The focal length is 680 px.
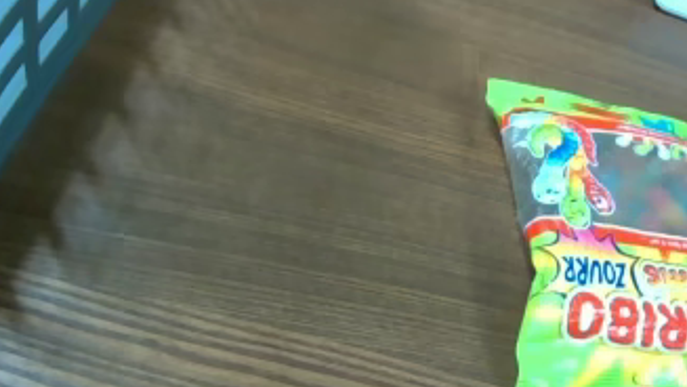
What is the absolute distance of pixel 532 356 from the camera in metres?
0.295

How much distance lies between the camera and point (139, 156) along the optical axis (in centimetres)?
33.1

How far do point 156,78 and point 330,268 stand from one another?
13.6 cm

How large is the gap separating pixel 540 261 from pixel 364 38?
0.181 metres

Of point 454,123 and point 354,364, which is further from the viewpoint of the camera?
point 454,123

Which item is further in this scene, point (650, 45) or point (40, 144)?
point (650, 45)

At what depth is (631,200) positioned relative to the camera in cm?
34.1

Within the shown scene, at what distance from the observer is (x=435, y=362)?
0.982 ft

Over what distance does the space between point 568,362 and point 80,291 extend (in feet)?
0.695

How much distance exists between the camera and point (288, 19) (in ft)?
1.352

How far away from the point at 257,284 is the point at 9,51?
131 millimetres

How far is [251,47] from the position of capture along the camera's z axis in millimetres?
390

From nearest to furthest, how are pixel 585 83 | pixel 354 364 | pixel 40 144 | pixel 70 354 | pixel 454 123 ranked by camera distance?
pixel 70 354 → pixel 354 364 → pixel 40 144 → pixel 454 123 → pixel 585 83

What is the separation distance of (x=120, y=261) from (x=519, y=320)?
18.5 centimetres

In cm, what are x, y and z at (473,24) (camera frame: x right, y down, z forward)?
(8.6, -11.0, 45.1)

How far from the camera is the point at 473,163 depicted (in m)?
0.377

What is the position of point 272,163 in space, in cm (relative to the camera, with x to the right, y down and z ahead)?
(-3.5, -1.5, 34.6)

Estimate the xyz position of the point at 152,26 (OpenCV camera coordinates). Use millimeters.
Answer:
(-102, -89, 383)

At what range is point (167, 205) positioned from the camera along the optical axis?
1.046 ft

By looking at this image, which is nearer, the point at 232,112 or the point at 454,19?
the point at 232,112

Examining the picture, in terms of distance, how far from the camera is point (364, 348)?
29.7 centimetres

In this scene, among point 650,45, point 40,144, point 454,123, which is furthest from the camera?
point 650,45

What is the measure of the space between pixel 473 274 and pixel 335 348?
8.3 centimetres
